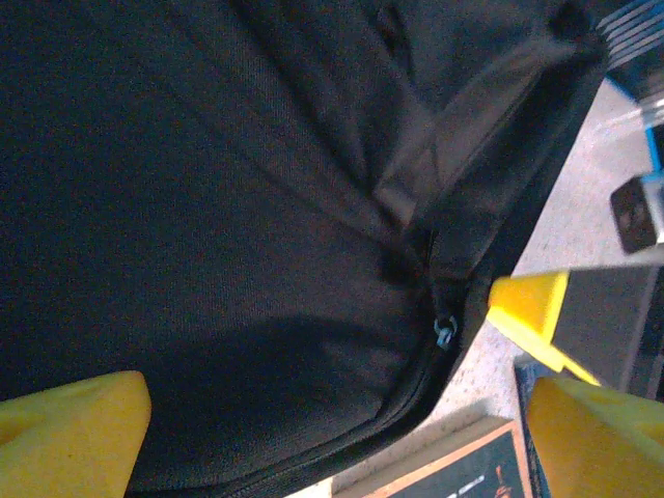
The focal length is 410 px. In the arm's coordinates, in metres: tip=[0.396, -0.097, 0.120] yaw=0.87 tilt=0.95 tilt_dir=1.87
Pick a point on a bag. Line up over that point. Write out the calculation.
Bag: at (228, 228)
Where the gripper would land: (206, 382)
Error right in the image ≈ 0.003 m
Error up in the image ≈ 0.064 m
Image right, in the arm's axes = (cos(yaw), sin(yaw)) = (cos(0.87), sin(0.87)) = (0.645, 0.764)
Image up, in the arm's axes = (-sin(yaw), cos(yaw)) = (-0.764, 0.645)
Move = error right · image right + error up · image up = 0.003 · (0.645, 0.764) + 0.064 · (-0.764, 0.645) = (-0.047, 0.044) m
Target = tip + move = (0.396, -0.097) + (-0.047, 0.044) = (0.349, -0.053) m
Distance to move = √((-0.047)² + 0.044²) = 0.064 m
Lined up before moving (within 0.02 m)? 0.064 ≥ 0.02, so no
